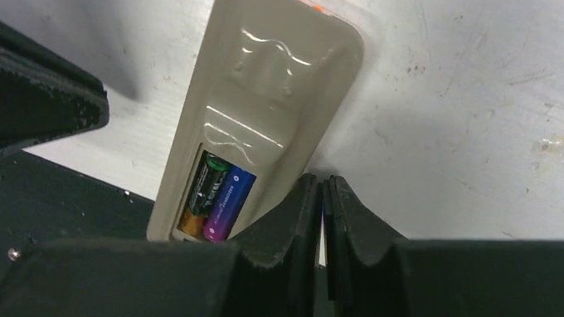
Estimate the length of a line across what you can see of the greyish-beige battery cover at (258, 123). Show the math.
Actual size ≈ 5.0 cm
Endpoints: (185, 102), (319, 141)
Apparent size = √((319 − 185)² + (141 − 102)²) = 140 px
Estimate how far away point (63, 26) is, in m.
0.14
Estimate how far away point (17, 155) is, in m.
0.18
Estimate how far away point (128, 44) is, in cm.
13.7
